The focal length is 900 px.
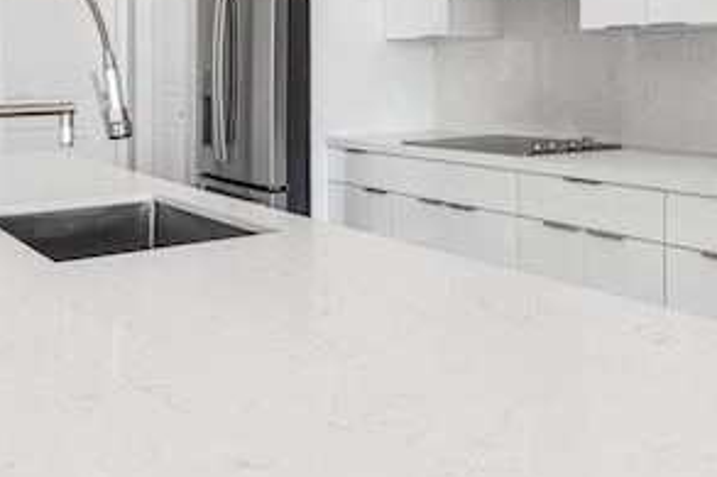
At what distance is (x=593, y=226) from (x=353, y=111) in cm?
162

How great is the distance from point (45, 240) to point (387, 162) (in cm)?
177

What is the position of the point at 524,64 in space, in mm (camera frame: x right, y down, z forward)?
(698, -730, 3701)

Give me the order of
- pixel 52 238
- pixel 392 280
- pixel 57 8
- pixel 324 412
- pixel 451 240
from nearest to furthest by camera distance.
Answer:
pixel 324 412
pixel 392 280
pixel 52 238
pixel 451 240
pixel 57 8

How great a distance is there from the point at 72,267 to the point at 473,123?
282 cm

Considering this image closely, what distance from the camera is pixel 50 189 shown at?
230 centimetres

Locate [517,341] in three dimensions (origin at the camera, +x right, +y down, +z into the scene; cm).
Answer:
(17, 11, 95)

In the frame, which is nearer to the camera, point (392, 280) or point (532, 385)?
point (532, 385)

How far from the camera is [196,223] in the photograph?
1.97 metres

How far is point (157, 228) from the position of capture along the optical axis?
6.97ft

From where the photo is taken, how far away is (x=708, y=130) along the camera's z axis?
2906mm

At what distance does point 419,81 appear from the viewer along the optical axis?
13.8 feet

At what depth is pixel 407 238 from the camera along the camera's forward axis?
349 centimetres

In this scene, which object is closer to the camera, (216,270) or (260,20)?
(216,270)

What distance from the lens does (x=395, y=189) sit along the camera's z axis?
355 cm

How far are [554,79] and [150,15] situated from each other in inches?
130

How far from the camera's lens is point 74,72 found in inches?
233

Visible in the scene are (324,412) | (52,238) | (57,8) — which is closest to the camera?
(324,412)

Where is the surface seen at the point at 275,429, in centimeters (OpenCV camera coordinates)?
(-6, 15, 75)

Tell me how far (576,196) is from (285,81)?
5.10 ft

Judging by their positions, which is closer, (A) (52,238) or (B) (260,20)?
(A) (52,238)

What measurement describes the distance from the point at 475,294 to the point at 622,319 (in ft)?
0.67

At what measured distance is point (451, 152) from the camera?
324 centimetres
